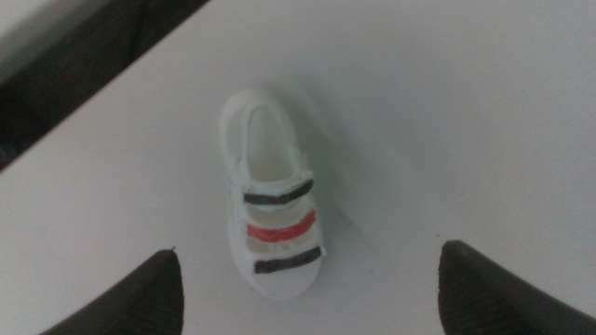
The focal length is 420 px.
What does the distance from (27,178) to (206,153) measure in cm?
10.3

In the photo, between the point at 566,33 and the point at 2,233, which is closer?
the point at 2,233

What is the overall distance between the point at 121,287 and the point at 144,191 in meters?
0.178

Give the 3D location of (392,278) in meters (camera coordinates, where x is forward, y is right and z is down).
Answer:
(0.297, 0.063, 0.077)

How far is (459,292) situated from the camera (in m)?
0.104

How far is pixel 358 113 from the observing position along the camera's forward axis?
0.965ft

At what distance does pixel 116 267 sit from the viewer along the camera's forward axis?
256 millimetres

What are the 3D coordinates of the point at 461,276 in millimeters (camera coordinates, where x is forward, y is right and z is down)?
(103, 38, 26)

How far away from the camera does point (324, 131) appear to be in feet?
0.943

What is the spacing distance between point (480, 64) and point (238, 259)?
22.7cm

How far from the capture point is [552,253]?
326 mm

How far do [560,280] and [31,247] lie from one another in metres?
0.368

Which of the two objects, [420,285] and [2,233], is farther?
[420,285]

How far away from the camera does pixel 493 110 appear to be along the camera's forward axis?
319 mm

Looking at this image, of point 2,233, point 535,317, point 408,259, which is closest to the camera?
point 535,317

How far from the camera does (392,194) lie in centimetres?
29.8

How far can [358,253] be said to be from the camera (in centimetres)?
29.2

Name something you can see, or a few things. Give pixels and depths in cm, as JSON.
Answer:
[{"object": "shoe", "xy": [272, 209], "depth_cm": 25.5}]
